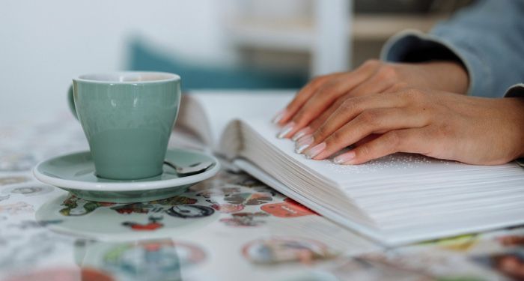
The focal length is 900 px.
Q: I'd like to know the width of the teacup near (127, 120). No need to be exact.
A: 8 centimeters
Q: What is the maximum extent of the saucer near (121, 190)? No need to be exact.
A: 13 centimeters
Q: Find which of the blue denim shirt cuff near (440, 52) and the saucer near (121, 190) lies farther from the camera.
A: The blue denim shirt cuff
